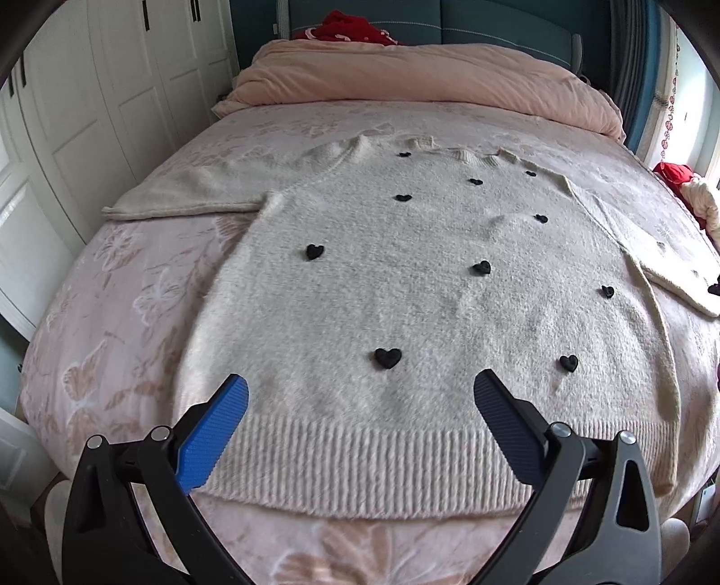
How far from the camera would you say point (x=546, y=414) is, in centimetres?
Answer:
15.0 cm.
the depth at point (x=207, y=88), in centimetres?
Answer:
111.9 cm.
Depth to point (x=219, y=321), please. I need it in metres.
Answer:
0.207 m.
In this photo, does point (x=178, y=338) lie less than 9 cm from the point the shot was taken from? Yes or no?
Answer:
No.
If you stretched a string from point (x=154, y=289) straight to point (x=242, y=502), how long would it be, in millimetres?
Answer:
238 mm.
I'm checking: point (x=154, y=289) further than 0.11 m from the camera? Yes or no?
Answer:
Yes.
